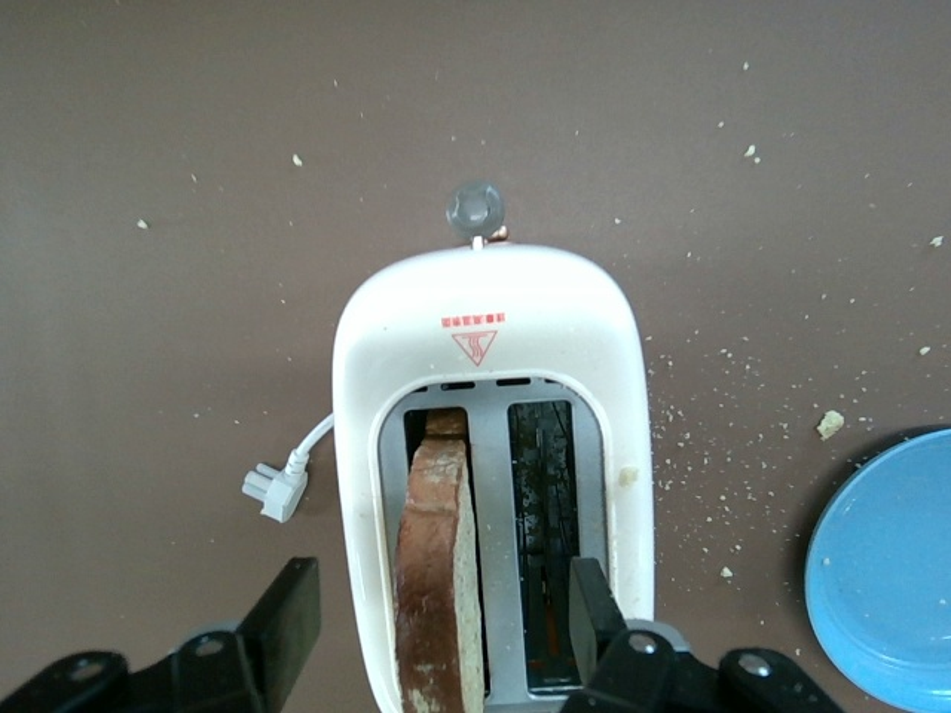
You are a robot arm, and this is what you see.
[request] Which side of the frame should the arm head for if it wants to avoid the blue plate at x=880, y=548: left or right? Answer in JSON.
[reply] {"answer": "left"}
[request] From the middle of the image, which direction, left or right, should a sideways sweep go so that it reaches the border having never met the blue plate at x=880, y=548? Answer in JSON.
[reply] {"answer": "left"}
